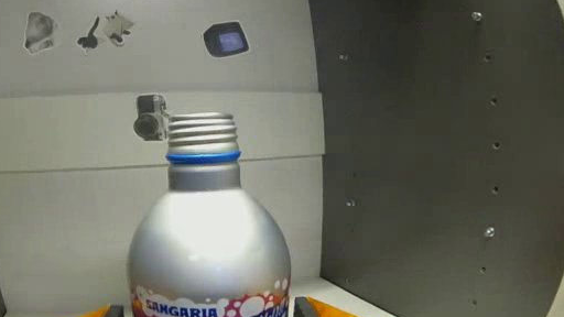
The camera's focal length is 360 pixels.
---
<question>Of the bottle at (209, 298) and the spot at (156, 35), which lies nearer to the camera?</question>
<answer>The bottle at (209, 298)</answer>
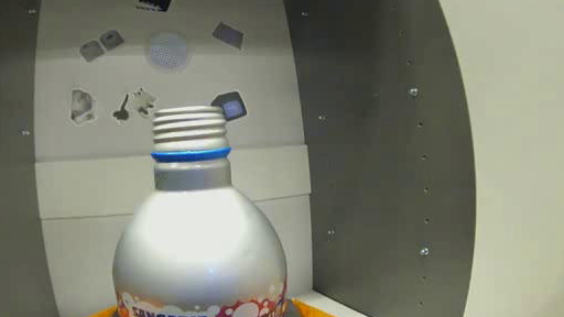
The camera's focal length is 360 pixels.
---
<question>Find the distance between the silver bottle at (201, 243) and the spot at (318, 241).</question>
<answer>39.8 cm</answer>
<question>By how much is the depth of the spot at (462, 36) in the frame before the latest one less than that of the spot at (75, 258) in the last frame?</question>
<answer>14.4 cm</answer>
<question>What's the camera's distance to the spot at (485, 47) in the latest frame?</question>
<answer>21.6 cm</answer>
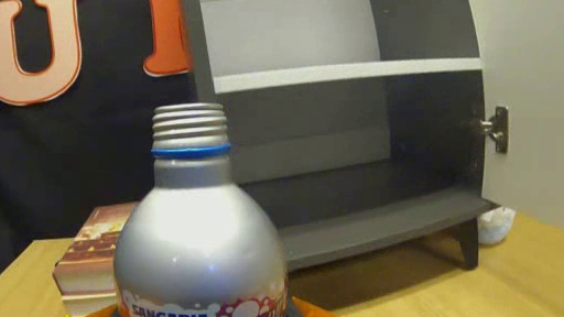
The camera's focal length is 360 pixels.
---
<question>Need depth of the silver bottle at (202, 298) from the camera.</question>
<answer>9.5 cm</answer>
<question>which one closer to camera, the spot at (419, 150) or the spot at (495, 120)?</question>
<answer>The spot at (495, 120)</answer>
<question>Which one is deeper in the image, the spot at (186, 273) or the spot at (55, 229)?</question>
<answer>The spot at (55, 229)</answer>
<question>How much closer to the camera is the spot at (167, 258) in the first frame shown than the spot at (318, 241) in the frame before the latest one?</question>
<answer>37.2 cm</answer>
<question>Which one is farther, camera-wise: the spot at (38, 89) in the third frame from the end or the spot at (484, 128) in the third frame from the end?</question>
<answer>The spot at (38, 89) in the third frame from the end</answer>
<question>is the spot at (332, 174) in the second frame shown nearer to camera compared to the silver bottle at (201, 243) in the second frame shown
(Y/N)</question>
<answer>N</answer>
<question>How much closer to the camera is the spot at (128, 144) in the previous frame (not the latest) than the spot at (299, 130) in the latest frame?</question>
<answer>21.6 cm</answer>
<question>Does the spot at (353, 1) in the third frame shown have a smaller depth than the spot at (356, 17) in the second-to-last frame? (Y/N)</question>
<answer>N</answer>
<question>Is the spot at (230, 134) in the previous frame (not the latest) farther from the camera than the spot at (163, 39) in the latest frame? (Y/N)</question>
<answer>N</answer>
